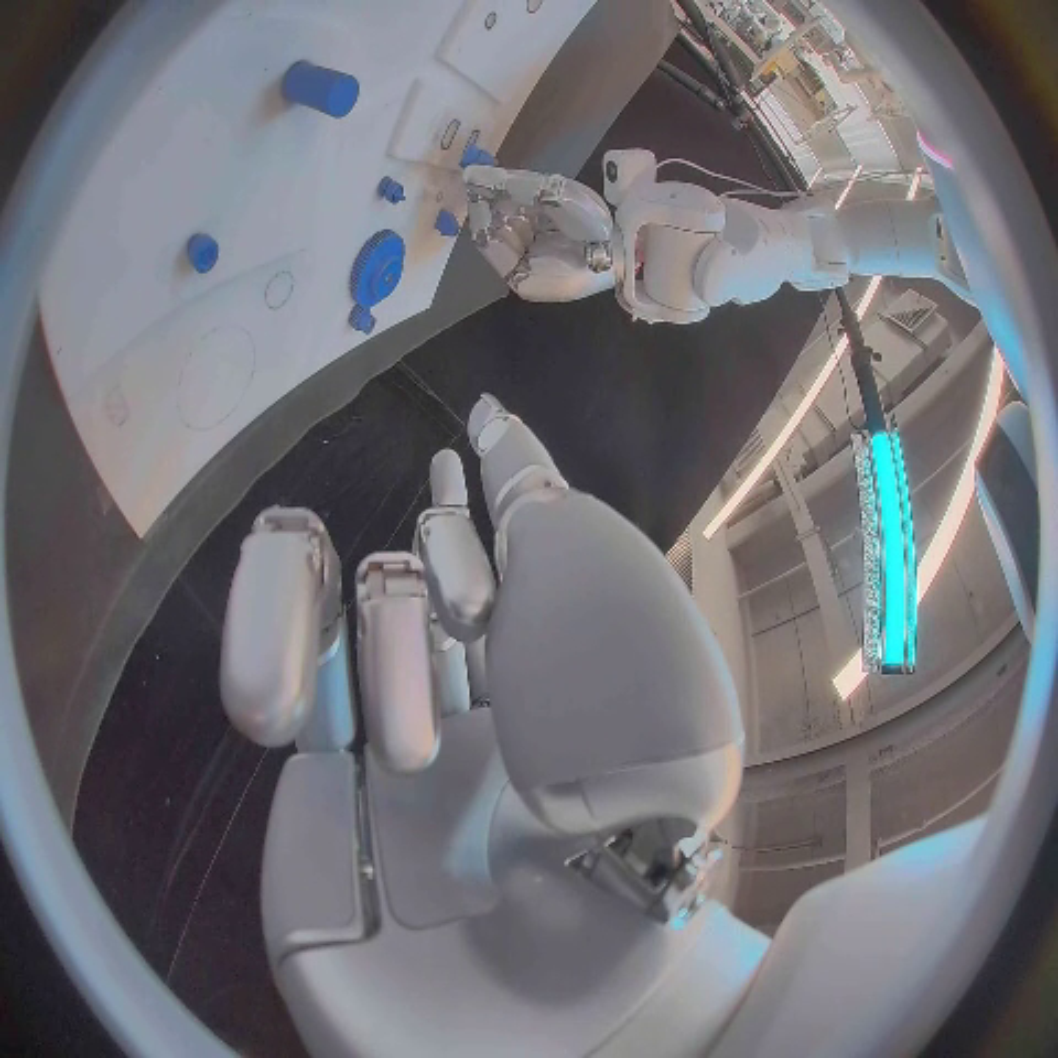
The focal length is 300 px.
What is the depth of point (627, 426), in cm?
106.7
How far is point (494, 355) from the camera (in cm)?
96.8
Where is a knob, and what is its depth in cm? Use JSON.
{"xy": [378, 270], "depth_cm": 19.9}
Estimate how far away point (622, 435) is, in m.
1.082
